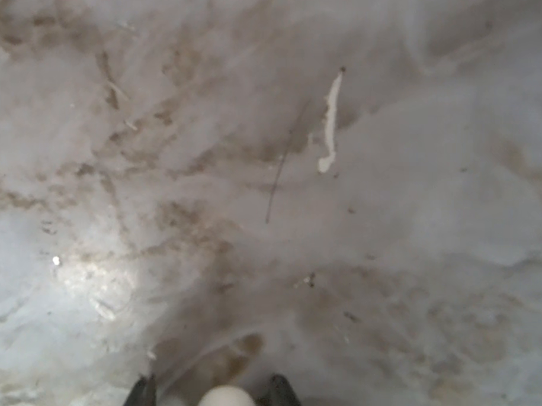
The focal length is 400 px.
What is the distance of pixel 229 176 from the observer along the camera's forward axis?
0.083 meters

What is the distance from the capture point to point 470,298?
9.6 centimetres

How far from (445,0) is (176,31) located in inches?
1.97

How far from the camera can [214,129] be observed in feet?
0.263

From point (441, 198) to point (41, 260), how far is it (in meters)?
0.088

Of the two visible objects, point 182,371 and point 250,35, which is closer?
point 250,35

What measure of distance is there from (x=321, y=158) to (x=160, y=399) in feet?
0.224

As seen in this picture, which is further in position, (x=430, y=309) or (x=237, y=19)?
(x=430, y=309)

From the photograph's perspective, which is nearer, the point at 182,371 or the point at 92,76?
the point at 92,76

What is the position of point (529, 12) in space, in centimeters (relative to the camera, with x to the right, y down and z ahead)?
(4.6, -3.3, 7.8)

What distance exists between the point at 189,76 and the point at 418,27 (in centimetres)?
4.4

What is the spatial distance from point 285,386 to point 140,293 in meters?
0.038

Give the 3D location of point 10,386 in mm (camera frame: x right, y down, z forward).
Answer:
(-67, 44, 96)

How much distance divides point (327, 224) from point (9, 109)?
7.1 cm

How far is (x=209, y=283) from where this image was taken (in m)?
0.091

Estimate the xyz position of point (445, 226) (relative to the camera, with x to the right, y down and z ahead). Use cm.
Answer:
(3.5, 0.4, 9.0)

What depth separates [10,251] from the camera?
0.279 ft

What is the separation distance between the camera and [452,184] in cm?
8.7

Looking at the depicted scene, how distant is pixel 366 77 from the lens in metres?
0.080

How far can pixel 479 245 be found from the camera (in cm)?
9.2

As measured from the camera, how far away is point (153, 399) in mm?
89
